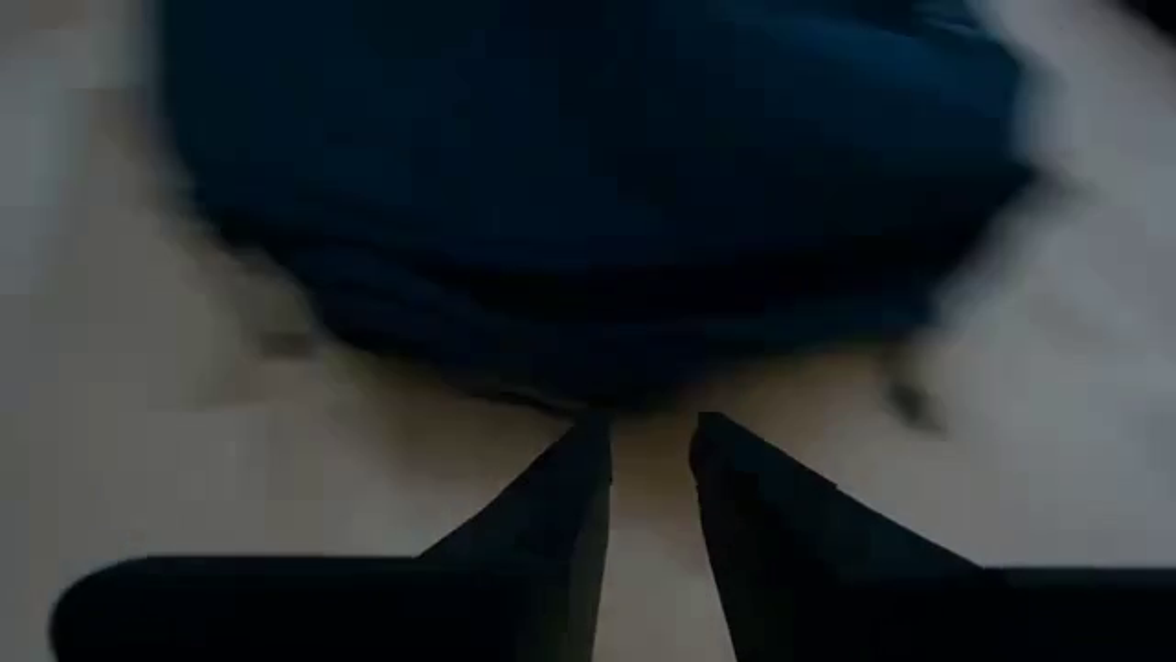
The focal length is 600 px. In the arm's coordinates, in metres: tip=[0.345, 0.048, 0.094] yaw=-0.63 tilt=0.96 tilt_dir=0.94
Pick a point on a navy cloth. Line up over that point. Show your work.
Navy cloth: at (585, 195)
Spot straight below the gripper: (626, 565)
Gap right in the picture ≈ -0.012 m
Gap up in the picture ≈ 0.071 m
Picture right, in the arm's axes = (cos(yaw), sin(yaw)) = (cos(-0.63), sin(-0.63)) = (0.808, -0.589)
Picture up, in the arm's axes = (-sin(yaw), cos(yaw)) = (0.589, 0.808)
Move = gap right * picture right + gap up * picture up = -0.012 * (0.808, -0.589) + 0.071 * (0.589, 0.808) = (0.032, 0.064) m
New position = tip + move = (0.345, 0.048) + (0.032, 0.064) = (0.377, 0.112) m
Length of the move = sqrt(0.032^2 + 0.064^2) = 0.072 m
Lined up before moving (within 0.02 m)? 0.072 >= 0.02, so no
